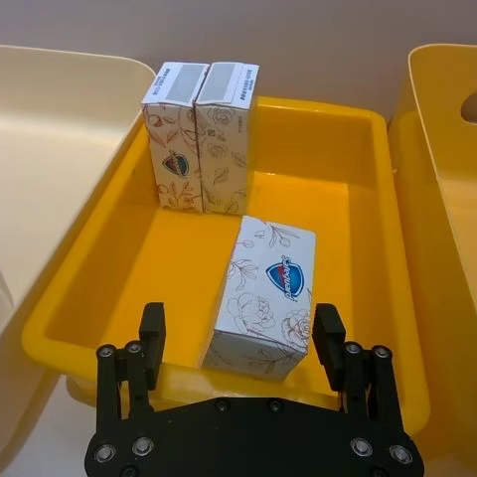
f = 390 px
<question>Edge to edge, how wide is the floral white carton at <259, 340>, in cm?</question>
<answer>3.5 centimetres</answer>
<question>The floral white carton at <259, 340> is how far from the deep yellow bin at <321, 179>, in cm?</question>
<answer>23.8 centimetres</answer>
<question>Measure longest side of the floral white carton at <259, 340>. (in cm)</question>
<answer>6.7 centimetres</answer>
